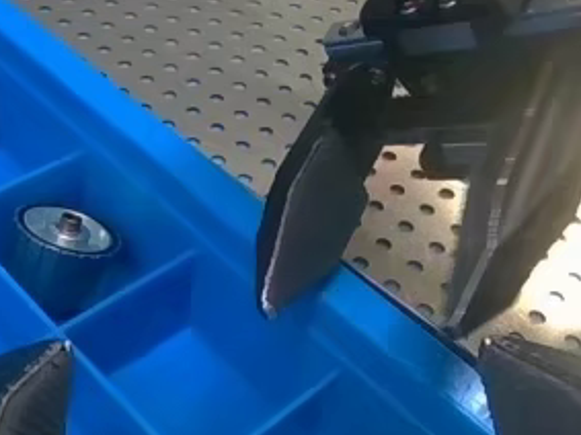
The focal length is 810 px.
- How far from the camera would you say pixel [54, 236] is?
- Approximately 0.240m
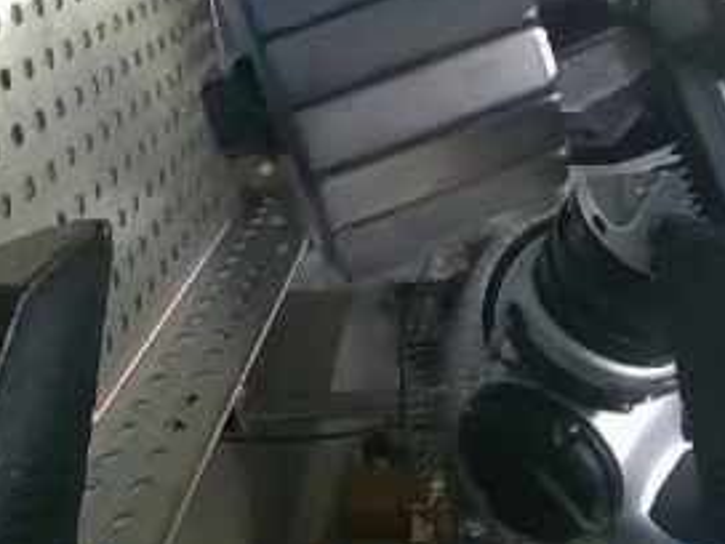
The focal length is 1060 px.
- How far from the camera would you say pixel [387, 132] is?
- Approximately 0.129m
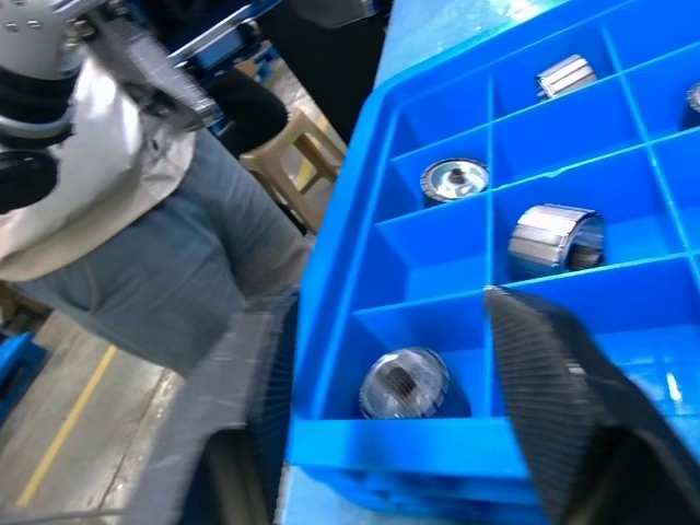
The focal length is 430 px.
- How far from the camera would you say pixel [172, 245] is?
- Approximately 0.544m
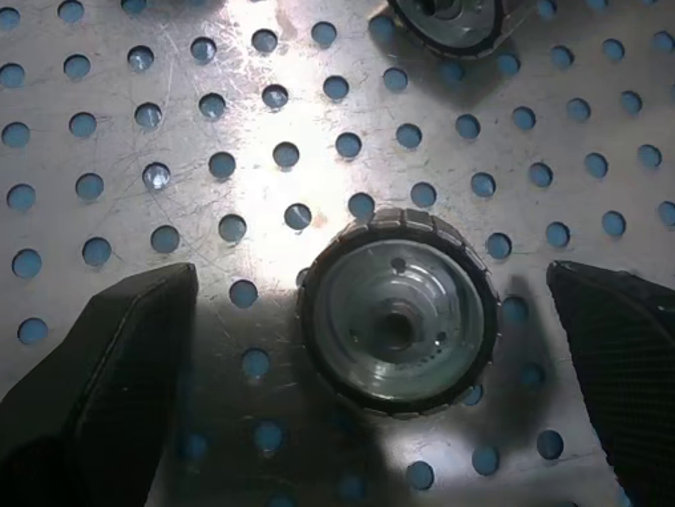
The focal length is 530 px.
- How far from the camera would you say pixel [221, 19] is?
- Approximately 0.121m
